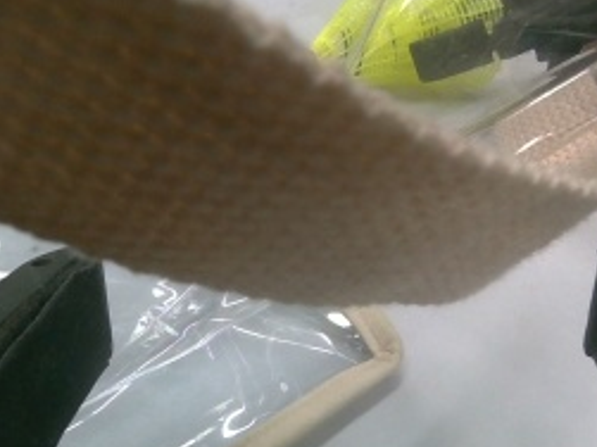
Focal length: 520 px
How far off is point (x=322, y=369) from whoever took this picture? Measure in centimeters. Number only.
16.3

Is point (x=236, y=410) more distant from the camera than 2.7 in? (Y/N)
Y.

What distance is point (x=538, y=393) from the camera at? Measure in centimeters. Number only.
17.4

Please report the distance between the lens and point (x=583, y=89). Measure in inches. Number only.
4.5

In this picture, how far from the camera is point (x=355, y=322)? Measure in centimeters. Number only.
17.3

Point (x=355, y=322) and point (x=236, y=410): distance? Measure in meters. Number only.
0.049

